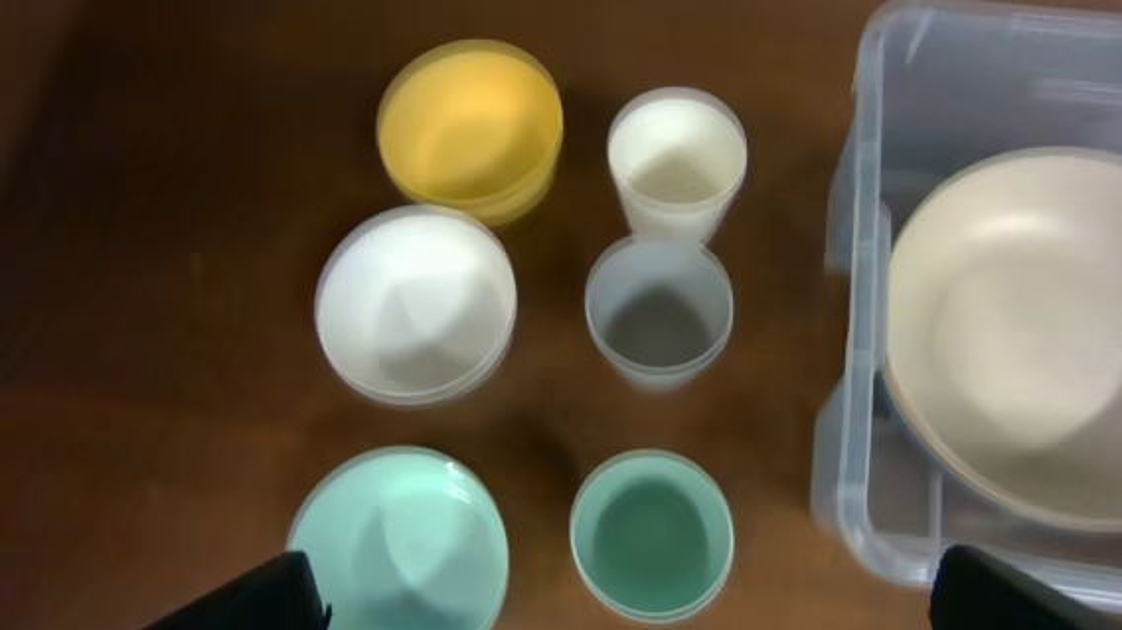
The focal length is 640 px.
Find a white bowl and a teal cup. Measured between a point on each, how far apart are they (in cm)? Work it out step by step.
White bowl: pixel (415, 293), depth ≈ 42.4 cm
Teal cup: pixel (652, 522), depth ≈ 36.3 cm
Offset in the image plane ≈ 20.6 cm
Depth offset = 42.4 − 36.3 = 6.1 cm
Distance = √(offset in the image plane² + depth offset²) = √(20.6² + 6.1²) = 21.5 cm
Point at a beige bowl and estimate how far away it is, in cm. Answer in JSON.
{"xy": [1077, 305], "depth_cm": 38.9}
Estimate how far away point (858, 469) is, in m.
0.259
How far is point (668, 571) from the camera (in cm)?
35.2
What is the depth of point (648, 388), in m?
0.411
